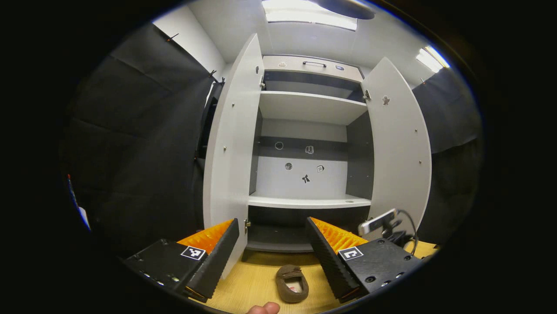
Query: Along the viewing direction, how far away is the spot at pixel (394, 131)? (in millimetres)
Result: 319 millimetres
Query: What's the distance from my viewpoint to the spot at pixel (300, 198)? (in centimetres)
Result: 69.1 centimetres
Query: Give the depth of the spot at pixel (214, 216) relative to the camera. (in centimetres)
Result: 20.3 centimetres
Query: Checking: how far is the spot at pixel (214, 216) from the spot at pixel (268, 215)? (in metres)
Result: 0.495 metres
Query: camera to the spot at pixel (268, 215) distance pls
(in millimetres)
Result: 647 millimetres
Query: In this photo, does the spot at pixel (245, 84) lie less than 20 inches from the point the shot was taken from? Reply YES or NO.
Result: YES
